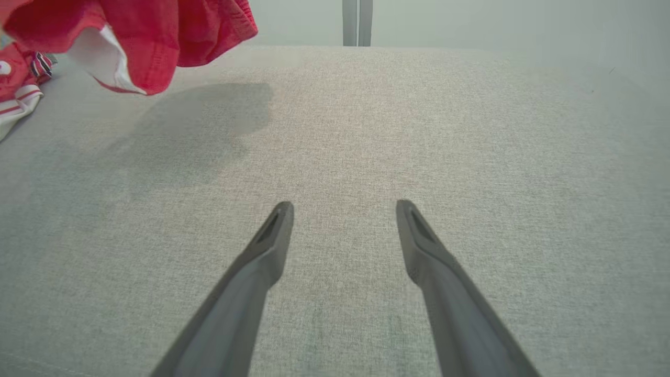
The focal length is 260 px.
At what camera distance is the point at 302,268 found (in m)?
0.182

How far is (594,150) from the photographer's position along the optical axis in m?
0.240

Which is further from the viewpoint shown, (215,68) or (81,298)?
(215,68)

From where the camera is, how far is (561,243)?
18.5 centimetres

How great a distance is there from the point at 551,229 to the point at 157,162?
34.3 centimetres

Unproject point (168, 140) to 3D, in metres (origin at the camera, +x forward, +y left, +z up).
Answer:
(0.262, 0.171, 0.048)

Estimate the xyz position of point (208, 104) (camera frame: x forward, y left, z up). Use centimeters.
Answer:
(30.0, 14.8, 9.6)

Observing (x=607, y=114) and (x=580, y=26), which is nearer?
(x=607, y=114)

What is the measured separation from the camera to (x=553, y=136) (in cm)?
25.2

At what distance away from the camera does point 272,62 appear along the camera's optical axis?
0.375 metres

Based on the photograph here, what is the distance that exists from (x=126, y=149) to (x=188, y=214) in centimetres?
12.2

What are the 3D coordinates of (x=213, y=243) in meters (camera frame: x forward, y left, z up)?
(0.195, 0.091, -0.042)

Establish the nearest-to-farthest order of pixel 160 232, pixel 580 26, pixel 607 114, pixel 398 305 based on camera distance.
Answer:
pixel 398 305 → pixel 160 232 → pixel 607 114 → pixel 580 26

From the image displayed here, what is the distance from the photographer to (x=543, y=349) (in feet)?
0.497

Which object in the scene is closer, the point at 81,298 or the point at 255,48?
the point at 81,298

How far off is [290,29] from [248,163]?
23.91 inches

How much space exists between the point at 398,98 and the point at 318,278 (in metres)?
0.218

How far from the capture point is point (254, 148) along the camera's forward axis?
9.77 inches

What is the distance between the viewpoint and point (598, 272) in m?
0.173

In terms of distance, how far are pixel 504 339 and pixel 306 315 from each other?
0.134 metres

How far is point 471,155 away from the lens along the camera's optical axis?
23.6 centimetres

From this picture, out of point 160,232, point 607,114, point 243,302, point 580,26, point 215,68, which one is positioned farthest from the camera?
point 580,26

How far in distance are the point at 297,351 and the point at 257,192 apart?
12.1 cm
